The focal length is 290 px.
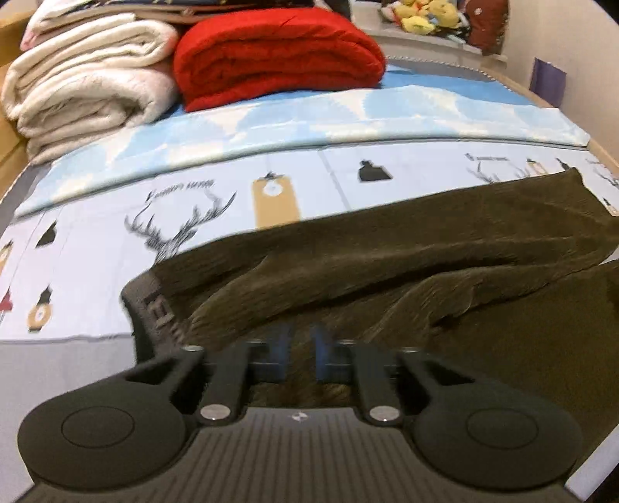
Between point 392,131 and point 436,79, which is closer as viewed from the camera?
point 392,131

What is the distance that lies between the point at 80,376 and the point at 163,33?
0.772 metres

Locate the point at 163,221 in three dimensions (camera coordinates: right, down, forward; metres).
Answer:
(-0.208, -0.058, 0.392)

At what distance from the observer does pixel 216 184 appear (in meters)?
0.441

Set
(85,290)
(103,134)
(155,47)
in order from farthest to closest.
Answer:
(103,134) → (155,47) → (85,290)

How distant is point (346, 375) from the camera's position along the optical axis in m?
0.092

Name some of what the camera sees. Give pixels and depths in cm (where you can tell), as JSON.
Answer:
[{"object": "folded red blanket", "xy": [279, 50], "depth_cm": 56.7}, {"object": "grey lettered waistband", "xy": [155, 310]}]

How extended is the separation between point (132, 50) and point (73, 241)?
53.1 centimetres

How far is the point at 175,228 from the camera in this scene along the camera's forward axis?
14.98 inches

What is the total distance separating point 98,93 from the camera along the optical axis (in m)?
0.500

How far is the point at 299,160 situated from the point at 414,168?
0.202 metres

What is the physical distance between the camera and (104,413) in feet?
0.163

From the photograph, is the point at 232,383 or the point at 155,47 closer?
the point at 232,383

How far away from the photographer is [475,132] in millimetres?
549

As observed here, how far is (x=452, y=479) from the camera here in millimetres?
37

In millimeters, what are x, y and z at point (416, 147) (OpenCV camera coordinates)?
(225, -221, 504)

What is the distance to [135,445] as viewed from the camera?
0.142ft

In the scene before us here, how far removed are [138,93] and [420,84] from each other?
83.6 cm
